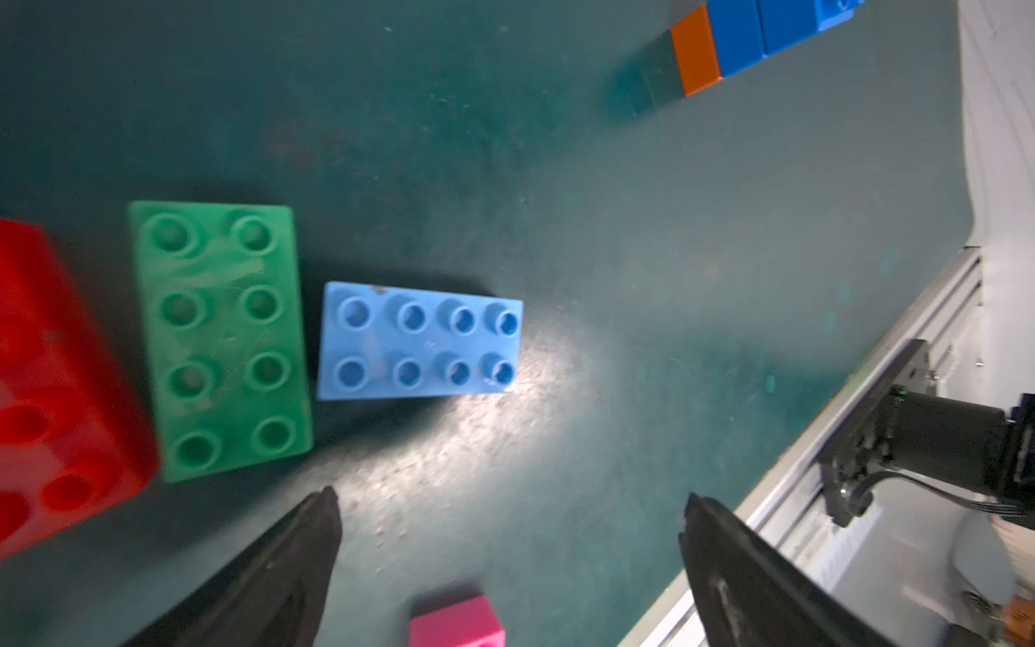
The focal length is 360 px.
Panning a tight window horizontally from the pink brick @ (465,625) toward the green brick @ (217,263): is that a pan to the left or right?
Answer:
left
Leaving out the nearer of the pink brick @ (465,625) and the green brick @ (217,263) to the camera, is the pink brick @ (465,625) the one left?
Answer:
yes
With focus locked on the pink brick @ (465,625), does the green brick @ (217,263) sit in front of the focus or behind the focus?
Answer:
in front of the focus
